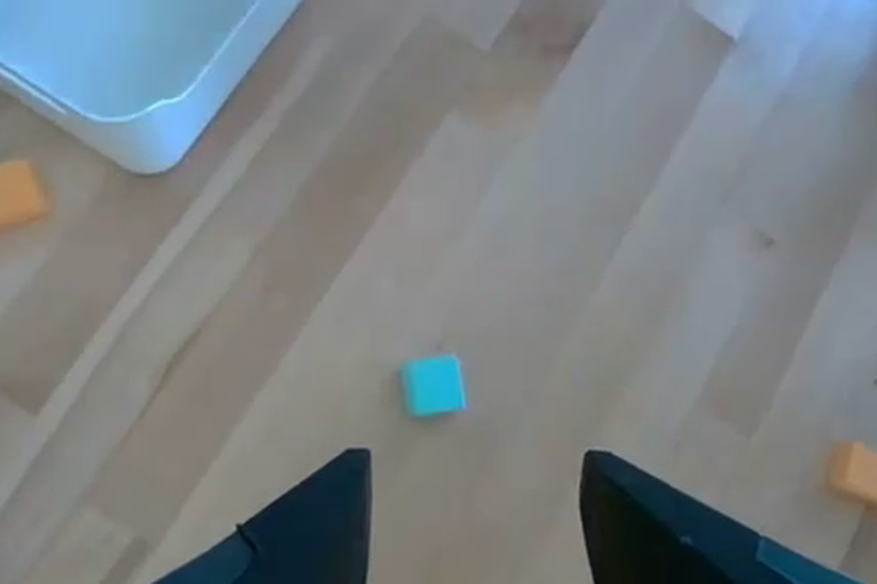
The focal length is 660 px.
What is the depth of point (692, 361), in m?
0.435
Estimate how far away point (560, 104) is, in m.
0.444
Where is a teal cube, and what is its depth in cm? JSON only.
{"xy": [430, 375], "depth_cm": 37.6}
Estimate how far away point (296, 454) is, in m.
0.382
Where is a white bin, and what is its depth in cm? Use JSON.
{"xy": [127, 68], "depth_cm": 39.4}
